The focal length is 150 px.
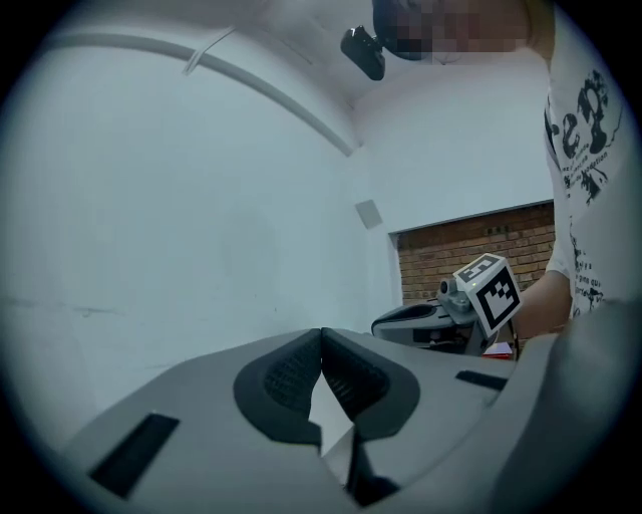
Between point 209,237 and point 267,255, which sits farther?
point 267,255

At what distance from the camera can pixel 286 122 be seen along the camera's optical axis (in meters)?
0.754

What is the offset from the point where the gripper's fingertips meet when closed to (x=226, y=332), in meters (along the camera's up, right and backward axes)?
(-0.188, -0.310, -0.290)

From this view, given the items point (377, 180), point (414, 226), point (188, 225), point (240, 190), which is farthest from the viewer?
point (377, 180)

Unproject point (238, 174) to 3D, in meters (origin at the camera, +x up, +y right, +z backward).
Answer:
(0.325, -0.332, -0.512)

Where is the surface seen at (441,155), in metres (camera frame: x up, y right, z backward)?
(0.845, 0.999, -0.927)

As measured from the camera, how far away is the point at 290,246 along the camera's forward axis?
64.5 centimetres

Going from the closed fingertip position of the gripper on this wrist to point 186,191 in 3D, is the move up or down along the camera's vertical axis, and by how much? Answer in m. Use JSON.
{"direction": "up", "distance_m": 0.263}

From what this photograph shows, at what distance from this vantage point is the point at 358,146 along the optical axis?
1399mm

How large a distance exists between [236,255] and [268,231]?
0.163m

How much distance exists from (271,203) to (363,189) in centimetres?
98.2

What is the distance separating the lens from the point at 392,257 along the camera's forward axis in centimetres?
113.5

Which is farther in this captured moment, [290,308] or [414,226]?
[414,226]

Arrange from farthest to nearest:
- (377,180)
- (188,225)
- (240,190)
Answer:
(377,180) > (240,190) > (188,225)

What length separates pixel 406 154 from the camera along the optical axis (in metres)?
1.129

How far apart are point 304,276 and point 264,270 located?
193 mm

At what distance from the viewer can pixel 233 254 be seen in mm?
466

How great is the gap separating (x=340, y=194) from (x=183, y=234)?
0.941m

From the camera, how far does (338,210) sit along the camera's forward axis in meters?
0.972

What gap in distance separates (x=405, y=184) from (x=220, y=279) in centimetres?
142.8

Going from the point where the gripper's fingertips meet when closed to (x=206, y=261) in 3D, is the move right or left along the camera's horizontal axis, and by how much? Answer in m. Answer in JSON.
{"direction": "left", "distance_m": 0.365}

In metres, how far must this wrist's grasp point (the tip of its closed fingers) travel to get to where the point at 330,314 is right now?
0.685

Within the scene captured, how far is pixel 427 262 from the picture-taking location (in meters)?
1.087

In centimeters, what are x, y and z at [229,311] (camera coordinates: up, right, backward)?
(-17.8, -29.6, -42.3)

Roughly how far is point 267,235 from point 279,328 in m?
0.366

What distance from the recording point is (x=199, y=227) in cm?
39.5
